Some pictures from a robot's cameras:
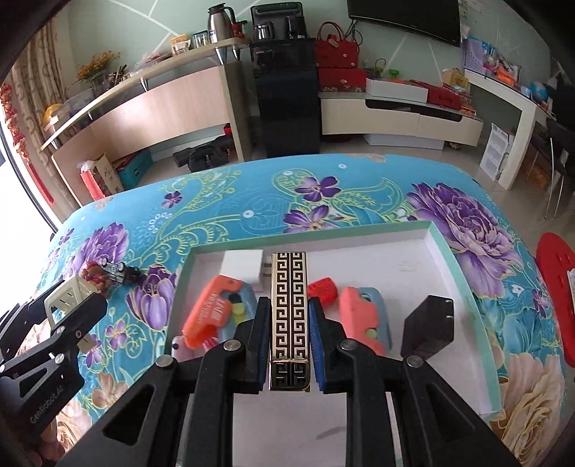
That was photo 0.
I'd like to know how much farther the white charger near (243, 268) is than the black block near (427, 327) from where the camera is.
85 mm.

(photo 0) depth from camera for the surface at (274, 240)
237 mm.

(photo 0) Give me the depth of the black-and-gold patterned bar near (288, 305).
114 mm.

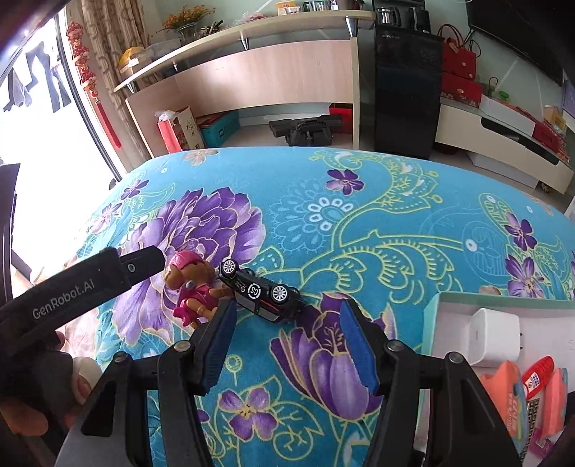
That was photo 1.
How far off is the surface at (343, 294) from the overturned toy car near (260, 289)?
66 mm.

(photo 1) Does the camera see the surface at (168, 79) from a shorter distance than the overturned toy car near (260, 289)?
No.

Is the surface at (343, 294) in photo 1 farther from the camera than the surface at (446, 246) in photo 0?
No.

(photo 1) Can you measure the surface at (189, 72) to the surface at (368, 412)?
1726 mm.

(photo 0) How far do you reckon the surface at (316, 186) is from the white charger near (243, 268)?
176 mm.

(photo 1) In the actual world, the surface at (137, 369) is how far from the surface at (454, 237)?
256 mm.

